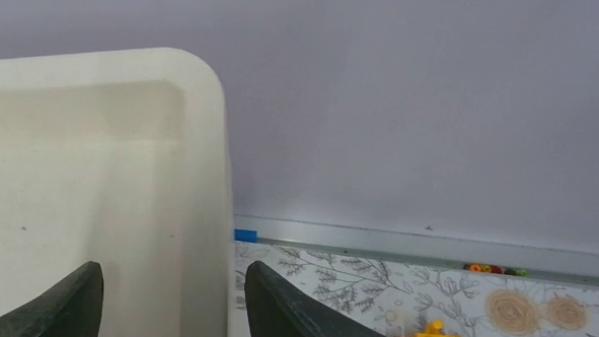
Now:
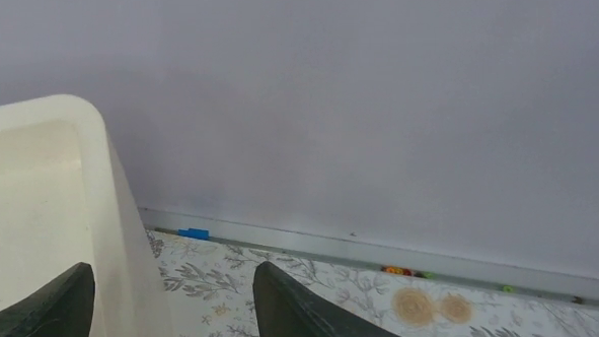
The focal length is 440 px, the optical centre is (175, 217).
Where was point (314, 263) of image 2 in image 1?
[385, 264]
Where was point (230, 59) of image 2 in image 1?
[307, 16]
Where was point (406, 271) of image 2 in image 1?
[495, 268]
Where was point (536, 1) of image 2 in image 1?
out of view
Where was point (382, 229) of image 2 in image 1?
[468, 221]
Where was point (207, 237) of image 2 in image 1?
[255, 238]
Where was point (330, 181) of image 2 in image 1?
[415, 167]
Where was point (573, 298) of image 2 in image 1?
out of view
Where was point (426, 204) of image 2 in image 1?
[535, 190]
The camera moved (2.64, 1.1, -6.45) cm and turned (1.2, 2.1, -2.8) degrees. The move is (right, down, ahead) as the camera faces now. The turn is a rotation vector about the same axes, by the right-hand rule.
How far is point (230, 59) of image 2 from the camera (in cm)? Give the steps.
Match in image 1: (307, 16)
Lens distortion: small
With the camera's turn undone = (307, 16) rotated by (-1.2, -2.1, 2.8) degrees = (298, 35)
Parallax in x = 298 - 230 = 68 px
Pixels from centre = 298 - 175 = 123 px
Depth = (focal length * move right - pixels from centre * move ahead) / parallax = (440 * 2.64 - 123 * (-6.45)) / 68 = (1161.6 - (-793.35)) / 68 = 1954.95 / 68 = 28.7 cm
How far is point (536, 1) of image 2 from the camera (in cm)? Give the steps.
Match in image 1: out of view, so can't triangulate
Depth: about 20.8 cm
